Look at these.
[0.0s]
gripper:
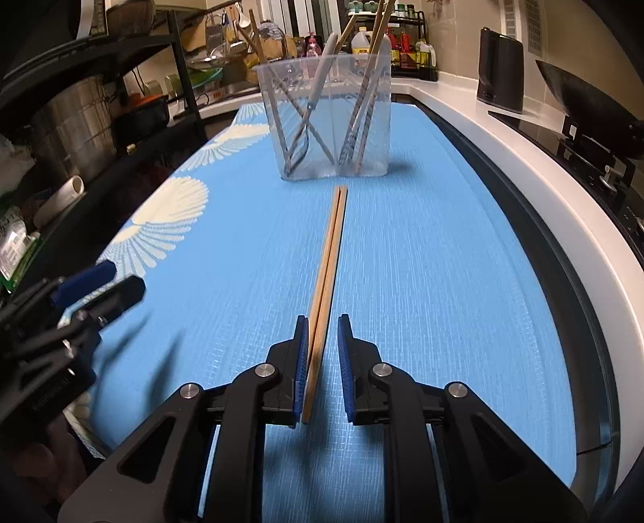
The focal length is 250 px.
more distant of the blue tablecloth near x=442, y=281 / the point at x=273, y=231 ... The point at x=273, y=231.
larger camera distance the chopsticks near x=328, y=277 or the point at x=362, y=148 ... The point at x=362, y=148.
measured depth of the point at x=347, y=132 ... 26cm.
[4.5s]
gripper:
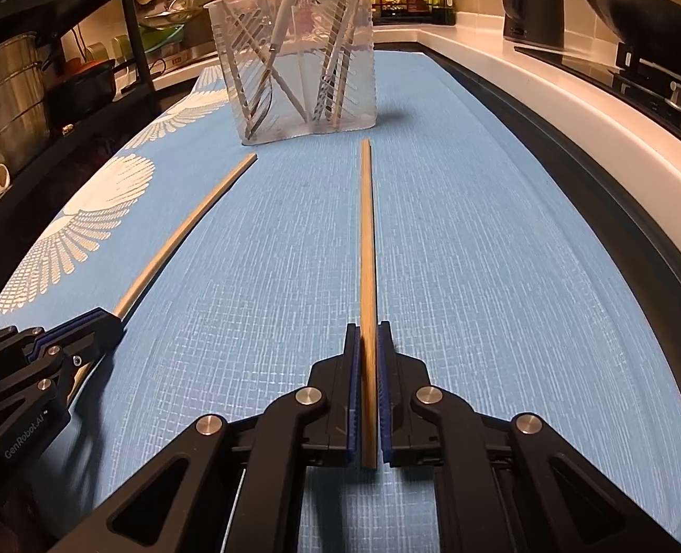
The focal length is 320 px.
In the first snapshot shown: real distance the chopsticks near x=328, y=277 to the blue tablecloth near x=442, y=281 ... 9cm.
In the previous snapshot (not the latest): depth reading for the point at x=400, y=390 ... 7cm.
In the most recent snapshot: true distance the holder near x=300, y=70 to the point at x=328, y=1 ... 7cm.
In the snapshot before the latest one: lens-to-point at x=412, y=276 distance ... 18cm.
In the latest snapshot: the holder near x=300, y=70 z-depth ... 25cm.
